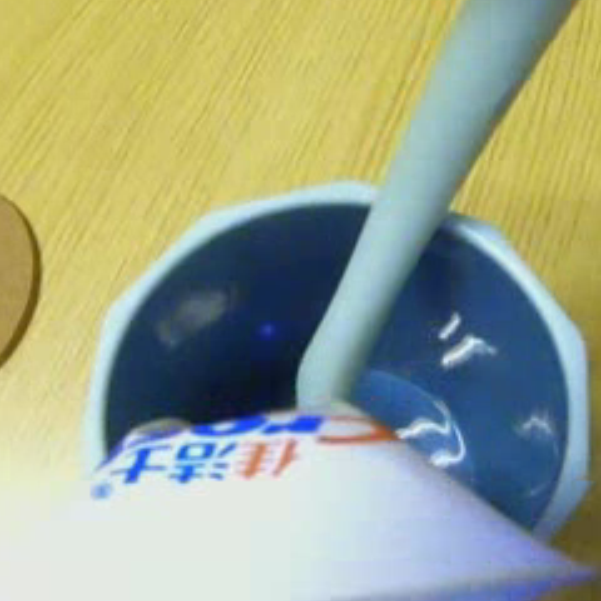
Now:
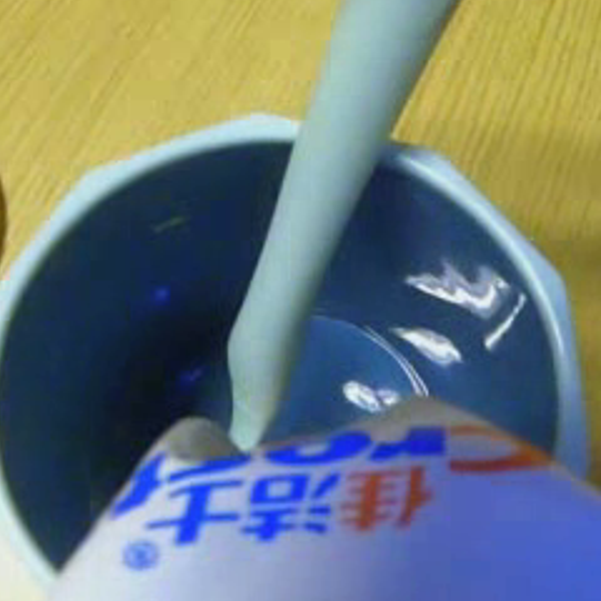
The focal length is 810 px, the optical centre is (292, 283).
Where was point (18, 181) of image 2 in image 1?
[50, 231]
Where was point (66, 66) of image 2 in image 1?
[90, 124]
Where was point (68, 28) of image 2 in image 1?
[90, 90]
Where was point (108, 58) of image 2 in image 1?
[128, 115]
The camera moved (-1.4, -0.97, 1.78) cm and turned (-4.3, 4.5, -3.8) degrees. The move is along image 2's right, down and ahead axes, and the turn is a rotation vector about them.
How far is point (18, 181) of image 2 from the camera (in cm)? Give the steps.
In image 1: (50, 231)
Lens distortion: too large to triangulate
Estimated depth ≈ 21.7 cm
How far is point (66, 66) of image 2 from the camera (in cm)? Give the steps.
In image 1: (90, 124)
Lens distortion: too large to triangulate
Estimated depth ≈ 23.1 cm
